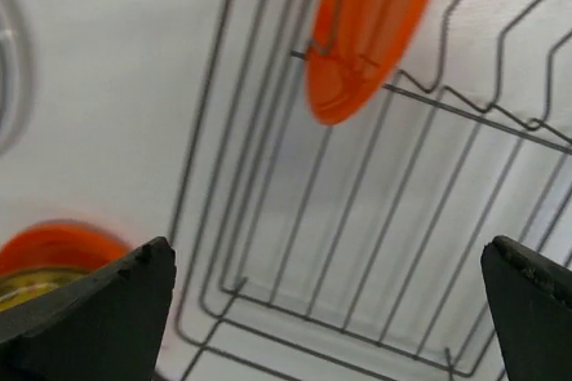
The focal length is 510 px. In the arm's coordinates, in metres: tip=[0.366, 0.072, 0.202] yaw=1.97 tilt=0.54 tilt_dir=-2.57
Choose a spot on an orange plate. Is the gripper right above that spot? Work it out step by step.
Orange plate: pixel (70, 244)
Where the gripper would land: (360, 107)
Error right in the picture ≈ -0.231 m
Error up in the picture ≈ -0.113 m
Picture right, in the arm's axes = (cos(yaw), sin(yaw)) = (cos(1.97), sin(1.97)) = (-0.389, 0.921)
Picture up, in the arm's axes = (-sin(yaw), cos(yaw)) = (-0.921, -0.389)
Move = error right × picture right + error up × picture up = -0.231 × (-0.389, 0.921) + (-0.113) × (-0.921, -0.389) = (0.194, -0.169) m
Target = tip + move = (0.366, 0.072) + (0.194, -0.169) = (0.560, -0.097) m
Distance to move = √(0.194² + (-0.169)²) = 0.257 m
Lined up (within 0.02 m)? 0.257 ≥ 0.02, so no
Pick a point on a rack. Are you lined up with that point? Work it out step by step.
Rack: pixel (328, 242)
Where the gripper would land: (360, 107)
Error right in the picture ≈ -0.024 m
Error up in the picture ≈ -0.105 m
Picture right, in the arm's axes = (cos(yaw), sin(yaw)) = (cos(1.97), sin(1.97)) = (-0.389, 0.921)
Picture up, in the arm's axes = (-sin(yaw), cos(yaw)) = (-0.921, -0.389)
Move = error right × picture right + error up × picture up = -0.024 × (-0.389, 0.921) + (-0.105) × (-0.921, -0.389) = (0.106, 0.019) m
Target = tip + move = (0.366, 0.072) + (0.106, 0.019) = (0.472, 0.091) m
Distance to move = √(0.106² + 0.019²) = 0.108 m
Lined up (within 0.02 m)? 0.108 ≥ 0.02, so no
